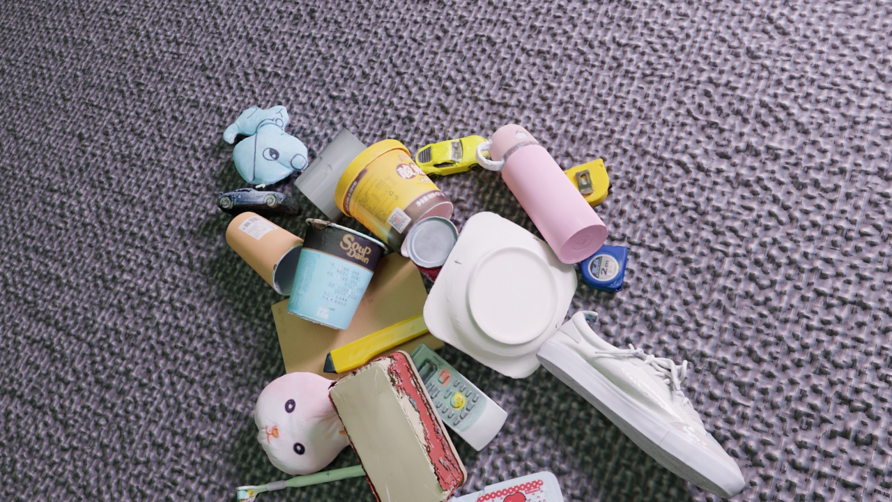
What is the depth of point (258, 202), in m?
0.898
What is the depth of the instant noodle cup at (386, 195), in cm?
82.3
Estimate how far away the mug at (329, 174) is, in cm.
89.3
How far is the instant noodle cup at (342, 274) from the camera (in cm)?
80.6
